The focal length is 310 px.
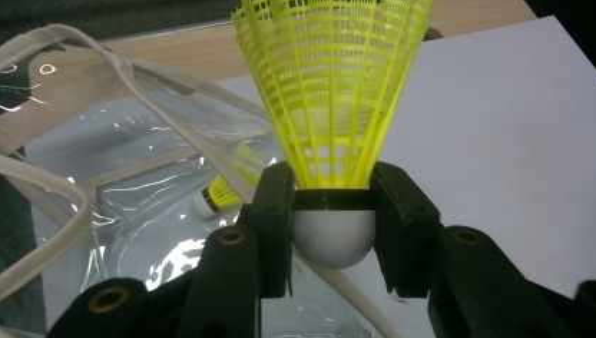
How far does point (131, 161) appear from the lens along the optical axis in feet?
1.04

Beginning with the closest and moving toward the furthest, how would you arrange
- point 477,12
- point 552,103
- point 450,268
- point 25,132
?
point 450,268 → point 25,132 → point 552,103 → point 477,12

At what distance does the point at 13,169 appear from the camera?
0.18m

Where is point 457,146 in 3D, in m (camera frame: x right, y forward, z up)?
(0.208, 0.401, 0.029)

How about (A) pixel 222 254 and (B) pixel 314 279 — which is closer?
(A) pixel 222 254

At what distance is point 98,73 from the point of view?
26.0 centimetres

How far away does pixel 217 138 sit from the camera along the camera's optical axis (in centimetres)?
33.7

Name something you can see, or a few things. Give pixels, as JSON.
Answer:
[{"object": "yellow plastic shuttlecock", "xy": [334, 105]}]

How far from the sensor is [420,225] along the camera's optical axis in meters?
0.07

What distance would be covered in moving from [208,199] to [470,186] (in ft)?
1.03

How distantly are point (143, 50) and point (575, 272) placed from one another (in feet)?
1.95

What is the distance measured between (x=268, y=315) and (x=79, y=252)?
0.18m

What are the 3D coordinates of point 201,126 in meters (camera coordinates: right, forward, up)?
(-0.106, 0.341, 0.047)

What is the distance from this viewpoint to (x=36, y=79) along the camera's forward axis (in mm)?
344

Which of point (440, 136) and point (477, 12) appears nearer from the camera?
point (440, 136)

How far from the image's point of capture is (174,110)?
344 millimetres

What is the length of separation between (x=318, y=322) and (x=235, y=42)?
0.36 metres

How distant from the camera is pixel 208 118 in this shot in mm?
345
